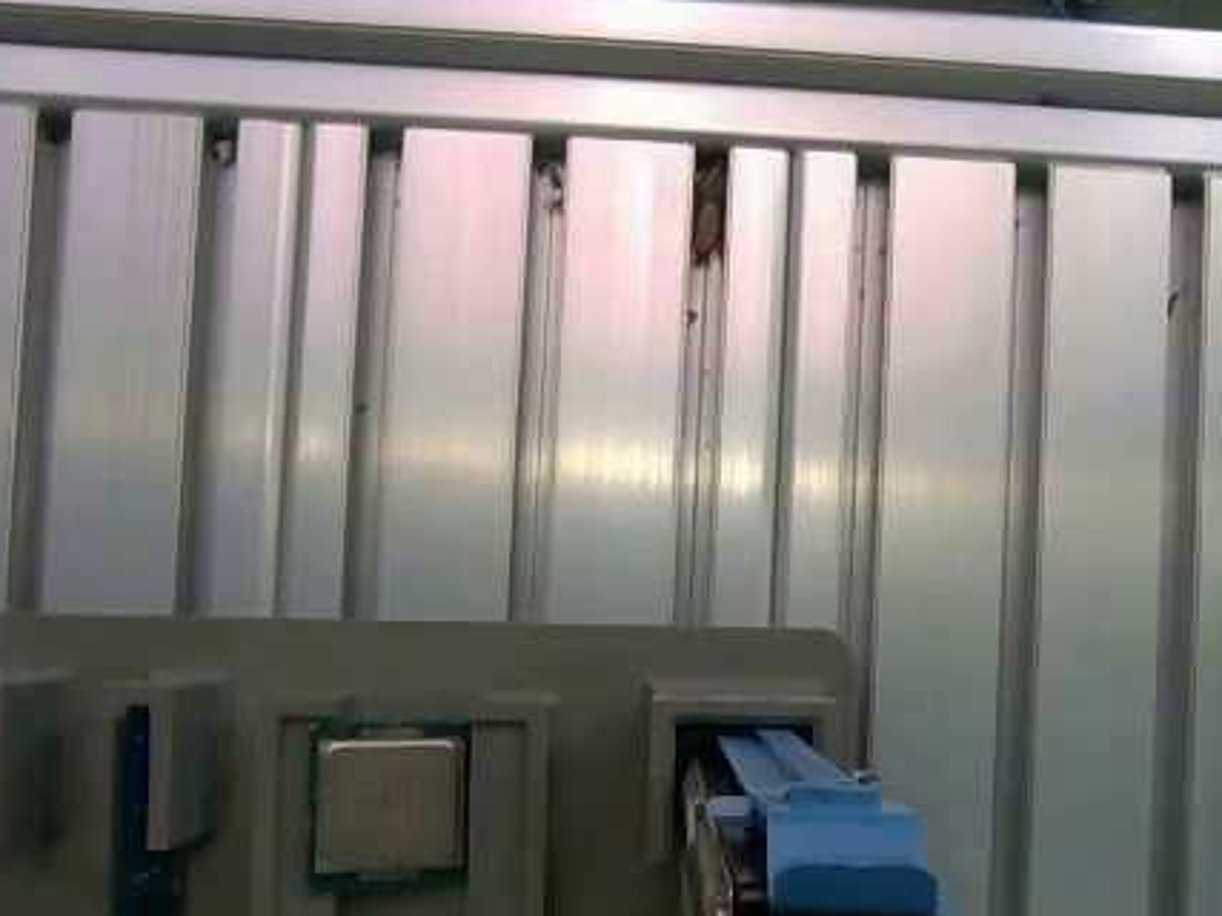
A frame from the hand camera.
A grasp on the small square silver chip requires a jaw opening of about 3 cm.
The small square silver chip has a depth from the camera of 25 cm.
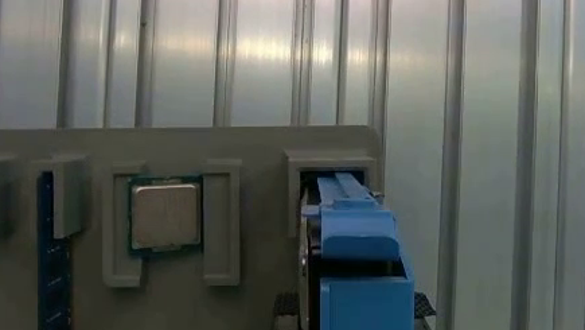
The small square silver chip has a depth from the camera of 26 cm.
